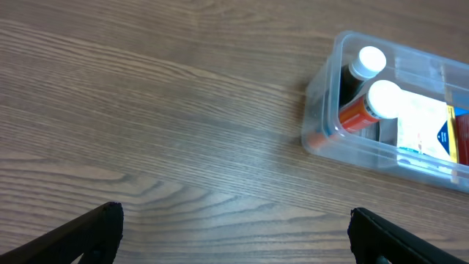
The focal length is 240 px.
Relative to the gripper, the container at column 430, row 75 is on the right.
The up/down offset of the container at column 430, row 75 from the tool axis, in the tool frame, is 5 millimeters up.
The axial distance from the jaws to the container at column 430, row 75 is 232 millimeters.
